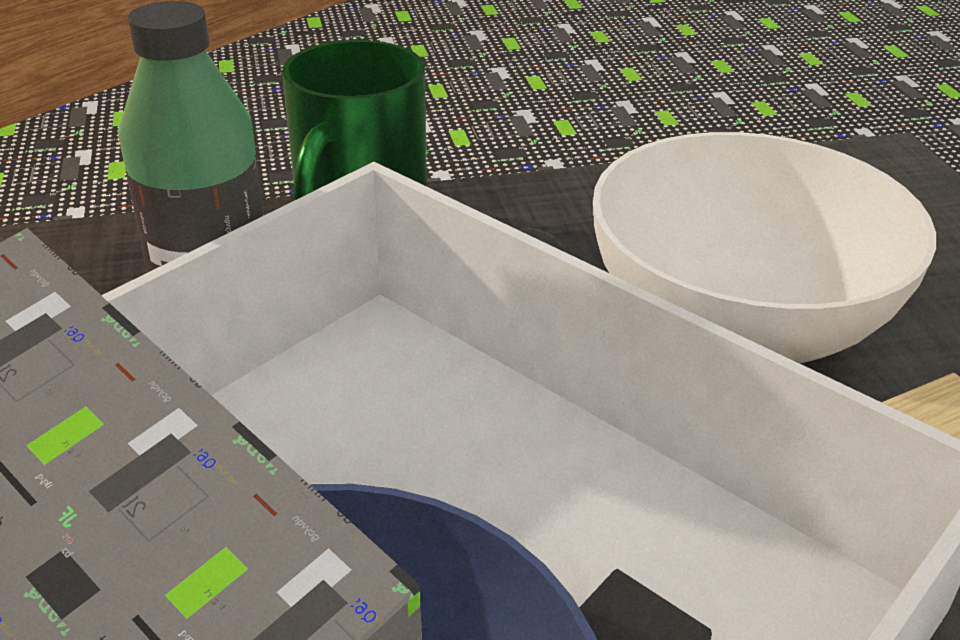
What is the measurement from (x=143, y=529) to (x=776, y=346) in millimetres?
306

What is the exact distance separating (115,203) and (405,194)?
2.101 metres

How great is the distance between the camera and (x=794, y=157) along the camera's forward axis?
555 millimetres

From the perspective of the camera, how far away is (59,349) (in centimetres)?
25.4

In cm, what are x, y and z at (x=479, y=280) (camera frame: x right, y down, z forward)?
(0.0, -1.8, 48.2)

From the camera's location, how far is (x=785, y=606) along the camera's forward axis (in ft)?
1.278

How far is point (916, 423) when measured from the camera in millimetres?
363

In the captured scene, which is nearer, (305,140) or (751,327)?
(751,327)

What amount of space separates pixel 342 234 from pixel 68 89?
101.97 inches

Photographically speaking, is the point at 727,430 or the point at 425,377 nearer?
the point at 727,430

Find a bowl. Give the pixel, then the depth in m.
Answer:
(765, 237), 0.566 m

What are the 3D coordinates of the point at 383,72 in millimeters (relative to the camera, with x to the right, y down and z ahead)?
(-52, -134, 574)

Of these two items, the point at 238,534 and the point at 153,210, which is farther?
the point at 153,210

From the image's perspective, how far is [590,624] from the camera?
13.60 inches

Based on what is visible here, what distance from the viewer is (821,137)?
2.733 meters

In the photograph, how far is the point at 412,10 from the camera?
11.131 ft

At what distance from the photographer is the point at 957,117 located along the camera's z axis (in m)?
2.836

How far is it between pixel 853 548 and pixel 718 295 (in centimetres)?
11.3
